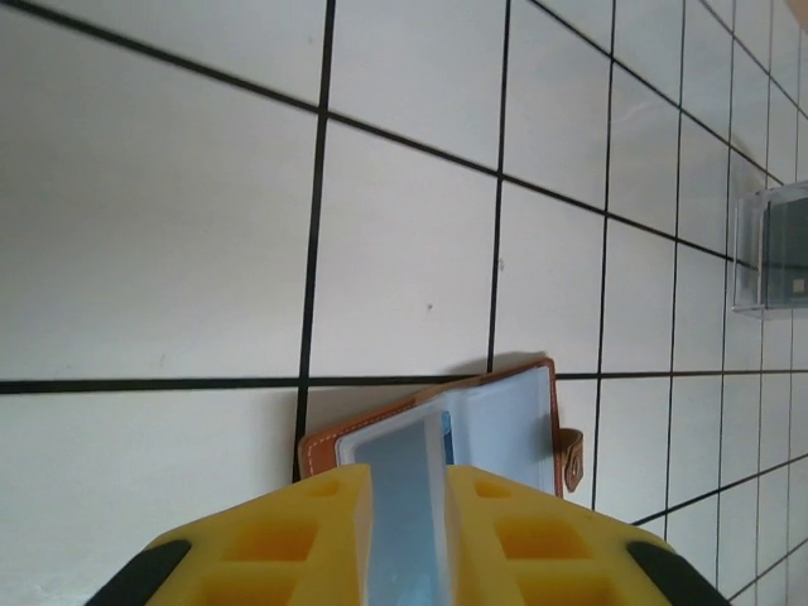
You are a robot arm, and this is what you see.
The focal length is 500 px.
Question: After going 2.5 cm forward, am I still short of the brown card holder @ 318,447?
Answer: Yes.

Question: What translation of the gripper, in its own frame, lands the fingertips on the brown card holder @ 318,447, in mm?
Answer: Left 30 mm; down 46 mm; forward 61 mm.

